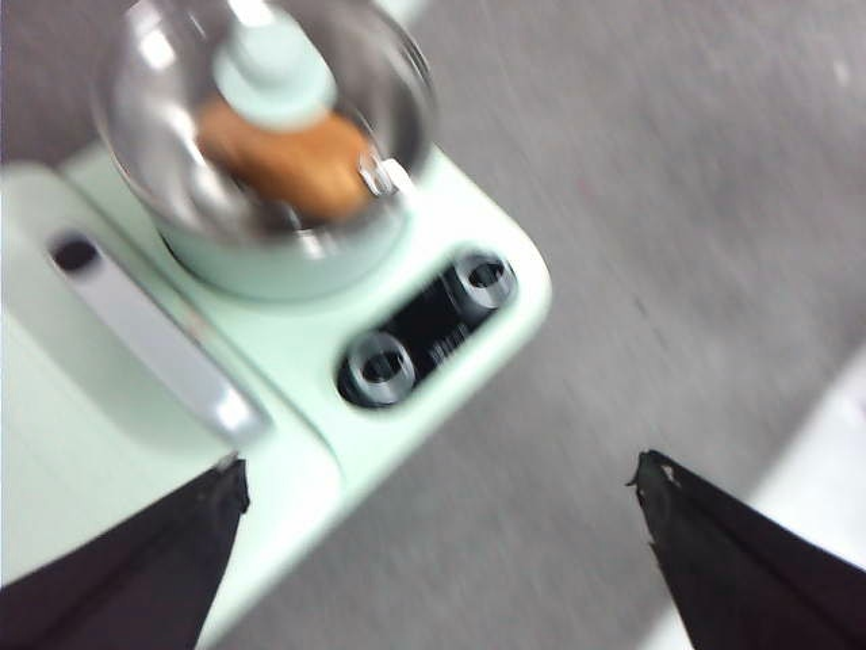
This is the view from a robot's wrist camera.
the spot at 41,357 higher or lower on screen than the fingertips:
higher
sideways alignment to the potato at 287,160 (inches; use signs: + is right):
-3
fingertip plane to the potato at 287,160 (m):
0.20
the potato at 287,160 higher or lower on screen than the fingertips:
higher
